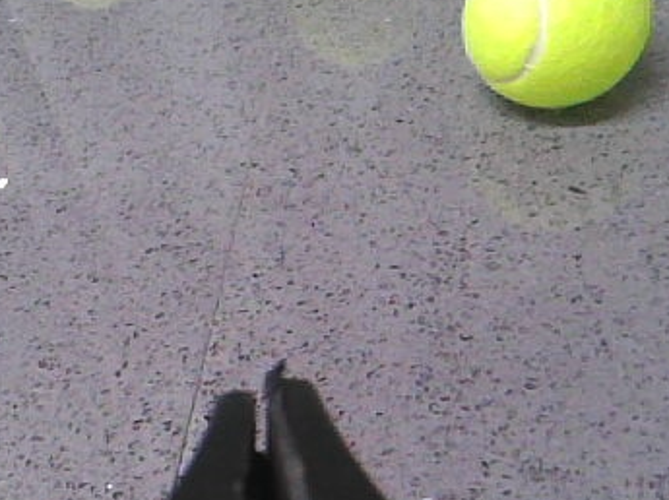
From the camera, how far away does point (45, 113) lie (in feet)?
1.395

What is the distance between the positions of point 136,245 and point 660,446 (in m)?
0.189

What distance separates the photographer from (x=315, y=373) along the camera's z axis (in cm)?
30.0

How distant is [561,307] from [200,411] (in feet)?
0.383

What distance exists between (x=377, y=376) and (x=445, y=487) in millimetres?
42

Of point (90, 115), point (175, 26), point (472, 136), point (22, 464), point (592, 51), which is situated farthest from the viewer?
point (175, 26)

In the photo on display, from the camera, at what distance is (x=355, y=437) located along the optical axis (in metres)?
0.281

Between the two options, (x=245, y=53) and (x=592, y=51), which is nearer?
(x=592, y=51)

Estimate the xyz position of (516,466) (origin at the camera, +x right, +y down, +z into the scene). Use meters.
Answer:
(0.049, 0.058, 0.269)

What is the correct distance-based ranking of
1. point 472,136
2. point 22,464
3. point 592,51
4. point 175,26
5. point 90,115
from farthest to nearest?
1. point 175,26
2. point 90,115
3. point 472,136
4. point 592,51
5. point 22,464

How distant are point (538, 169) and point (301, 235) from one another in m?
0.090

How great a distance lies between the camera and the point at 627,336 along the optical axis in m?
0.297

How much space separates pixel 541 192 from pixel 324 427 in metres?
0.260

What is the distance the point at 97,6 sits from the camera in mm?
493

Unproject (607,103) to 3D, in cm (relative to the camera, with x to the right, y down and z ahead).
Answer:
(10.5, -5.7, 37.7)

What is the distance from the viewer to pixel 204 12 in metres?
0.473

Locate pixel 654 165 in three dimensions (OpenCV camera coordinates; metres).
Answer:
(0.112, -0.030, 0.348)

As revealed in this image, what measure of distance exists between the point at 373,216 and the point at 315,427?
0.816 ft

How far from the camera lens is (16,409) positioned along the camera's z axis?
11.91 inches

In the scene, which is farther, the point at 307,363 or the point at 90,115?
the point at 90,115

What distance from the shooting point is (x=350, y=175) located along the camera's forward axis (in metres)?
0.366

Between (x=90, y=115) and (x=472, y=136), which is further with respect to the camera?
(x=90, y=115)

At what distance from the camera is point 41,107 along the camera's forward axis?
430mm
